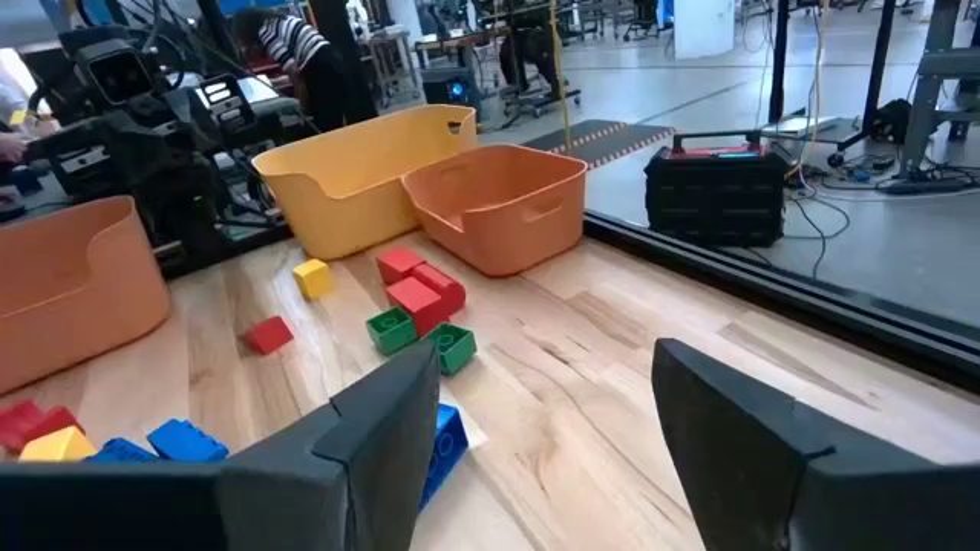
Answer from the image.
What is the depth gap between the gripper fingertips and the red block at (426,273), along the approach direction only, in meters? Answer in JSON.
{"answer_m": 0.343}

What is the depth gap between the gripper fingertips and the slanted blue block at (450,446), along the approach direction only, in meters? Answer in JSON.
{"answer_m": 0.143}

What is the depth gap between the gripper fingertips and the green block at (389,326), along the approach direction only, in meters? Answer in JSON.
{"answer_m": 0.276}

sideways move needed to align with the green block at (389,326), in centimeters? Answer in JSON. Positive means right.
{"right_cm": -10.2}

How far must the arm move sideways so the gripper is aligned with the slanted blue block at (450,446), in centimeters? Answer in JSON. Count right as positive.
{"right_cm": -3.9}

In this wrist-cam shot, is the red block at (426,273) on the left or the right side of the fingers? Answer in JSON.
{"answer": "left"}

